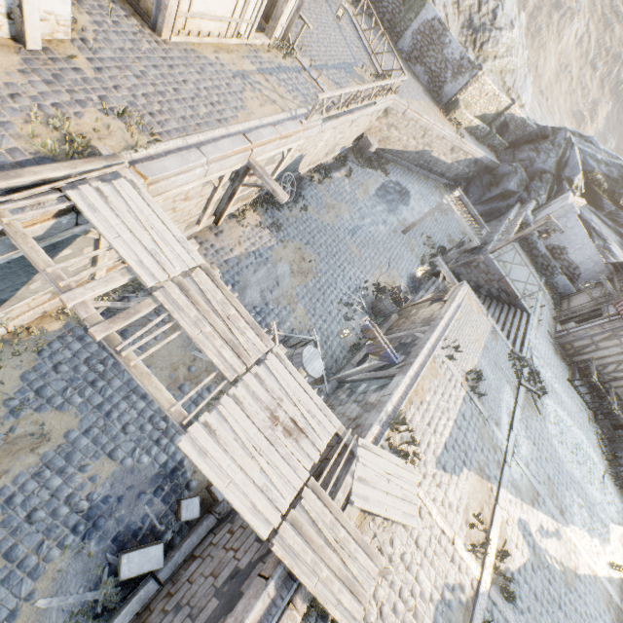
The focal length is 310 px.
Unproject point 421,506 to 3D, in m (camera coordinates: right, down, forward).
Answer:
(2.45, 4.36, 6.96)

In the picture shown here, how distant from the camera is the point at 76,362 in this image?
7.13m

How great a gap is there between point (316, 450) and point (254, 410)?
4.75 ft

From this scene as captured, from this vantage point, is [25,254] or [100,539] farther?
[100,539]

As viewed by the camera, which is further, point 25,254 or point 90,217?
point 90,217

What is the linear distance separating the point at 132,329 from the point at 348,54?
17.7 m

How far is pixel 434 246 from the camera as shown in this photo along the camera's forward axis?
20.8 metres

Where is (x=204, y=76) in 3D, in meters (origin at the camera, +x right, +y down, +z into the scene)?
(-2.99, -6.59, 8.73)

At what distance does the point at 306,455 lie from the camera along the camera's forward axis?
5605 millimetres

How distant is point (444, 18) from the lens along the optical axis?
2320 cm

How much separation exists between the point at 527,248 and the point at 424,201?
7512 mm

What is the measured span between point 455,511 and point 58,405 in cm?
933

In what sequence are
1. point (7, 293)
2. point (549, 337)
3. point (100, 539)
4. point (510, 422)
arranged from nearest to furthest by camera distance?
point (7, 293), point (100, 539), point (510, 422), point (549, 337)

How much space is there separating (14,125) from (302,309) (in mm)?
8573

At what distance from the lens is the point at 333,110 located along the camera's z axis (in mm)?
12125

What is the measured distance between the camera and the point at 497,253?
17312mm

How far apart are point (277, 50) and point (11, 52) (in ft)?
30.0

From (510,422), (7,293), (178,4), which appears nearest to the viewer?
(7,293)

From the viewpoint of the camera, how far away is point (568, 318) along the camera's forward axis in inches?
700

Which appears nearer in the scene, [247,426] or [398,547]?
[247,426]

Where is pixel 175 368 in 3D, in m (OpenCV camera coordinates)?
(-3.62, 1.52, 8.31)

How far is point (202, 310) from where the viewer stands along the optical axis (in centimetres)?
555

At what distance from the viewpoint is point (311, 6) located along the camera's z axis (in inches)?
633
